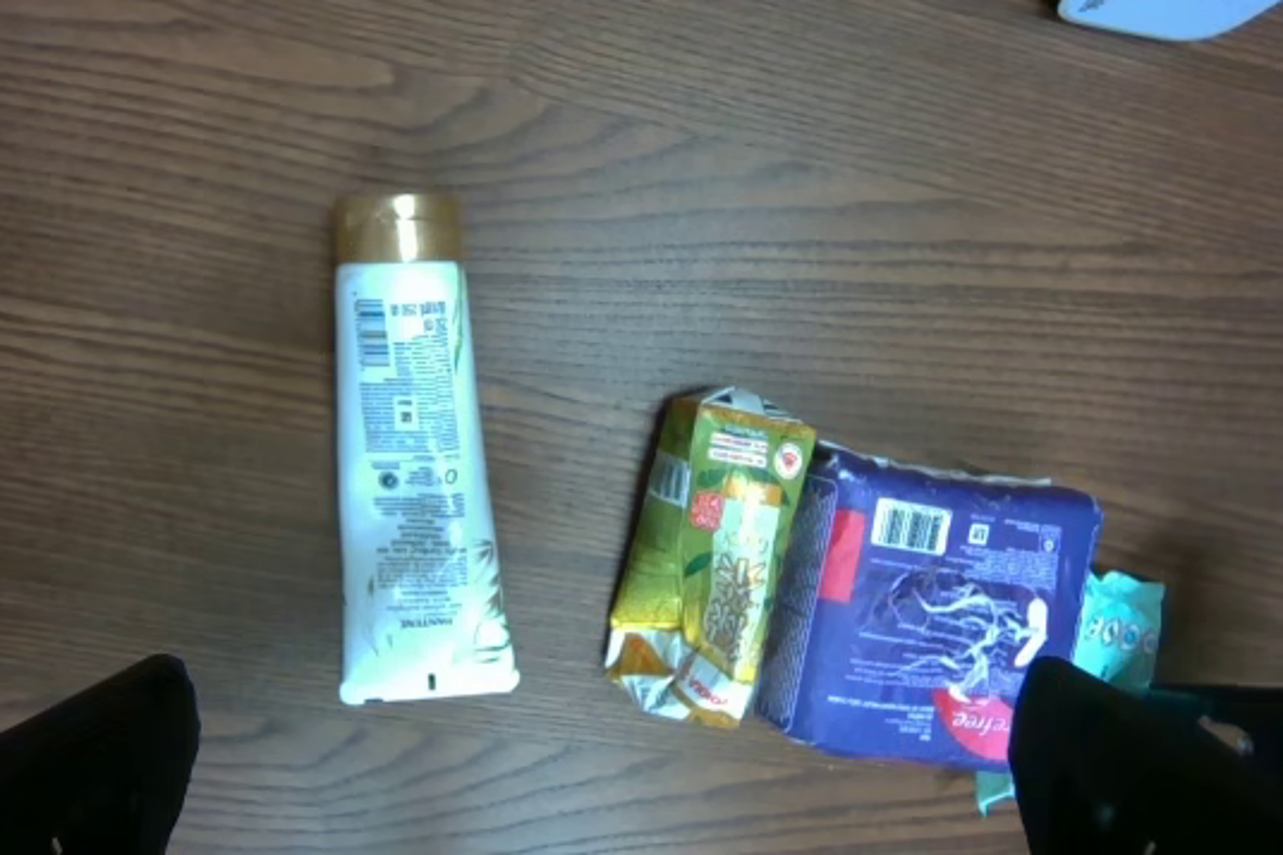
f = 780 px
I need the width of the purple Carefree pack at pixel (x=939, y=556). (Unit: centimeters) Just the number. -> 13.0
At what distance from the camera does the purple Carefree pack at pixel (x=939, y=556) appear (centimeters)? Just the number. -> 31.7
